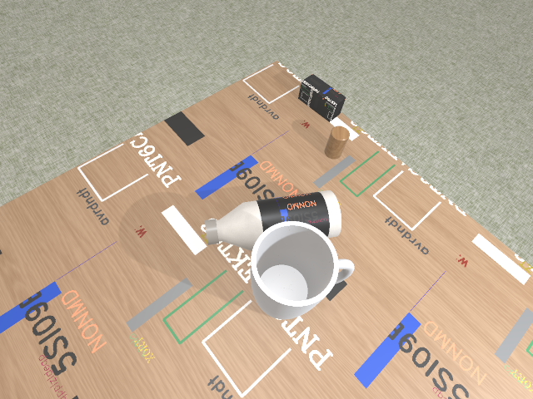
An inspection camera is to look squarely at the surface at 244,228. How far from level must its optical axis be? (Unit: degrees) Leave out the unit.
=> 52
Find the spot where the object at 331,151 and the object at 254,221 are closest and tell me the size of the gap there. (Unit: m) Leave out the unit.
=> 0.08
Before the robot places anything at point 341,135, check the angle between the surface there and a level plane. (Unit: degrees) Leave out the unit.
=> 2
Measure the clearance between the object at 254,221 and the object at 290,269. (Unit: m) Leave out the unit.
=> 0.01
